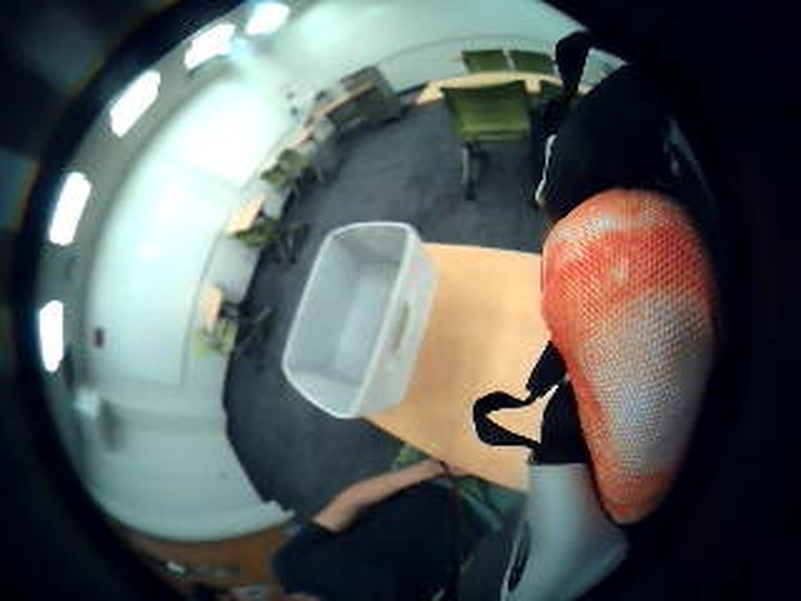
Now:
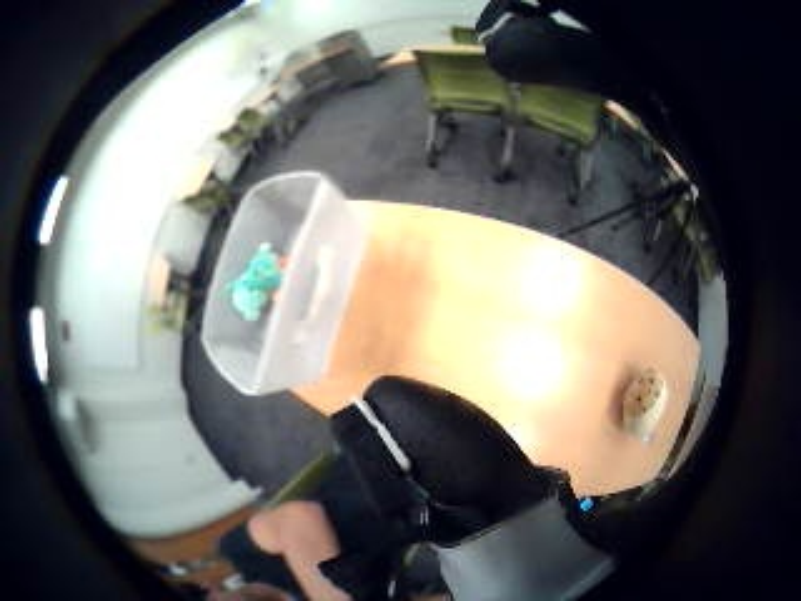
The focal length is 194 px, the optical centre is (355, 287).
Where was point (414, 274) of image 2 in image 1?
[478, 308]
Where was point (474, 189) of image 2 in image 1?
[513, 217]
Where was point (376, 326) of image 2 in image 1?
[445, 357]
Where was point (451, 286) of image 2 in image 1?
[512, 317]
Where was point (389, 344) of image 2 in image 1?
[463, 373]
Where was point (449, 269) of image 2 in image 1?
[509, 302]
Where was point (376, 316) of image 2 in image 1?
[445, 348]
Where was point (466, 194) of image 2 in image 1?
[507, 223]
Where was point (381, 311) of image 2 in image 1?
[450, 343]
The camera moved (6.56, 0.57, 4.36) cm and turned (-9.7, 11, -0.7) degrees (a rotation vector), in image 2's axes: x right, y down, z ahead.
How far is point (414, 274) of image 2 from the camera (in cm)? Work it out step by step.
In image 1: (478, 308)
Lens distortion: too large to triangulate
Estimated depth: about 33.2 cm
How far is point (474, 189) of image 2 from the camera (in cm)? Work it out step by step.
In image 1: (513, 217)
Lens distortion: too large to triangulate
Estimated depth: about 88.9 cm
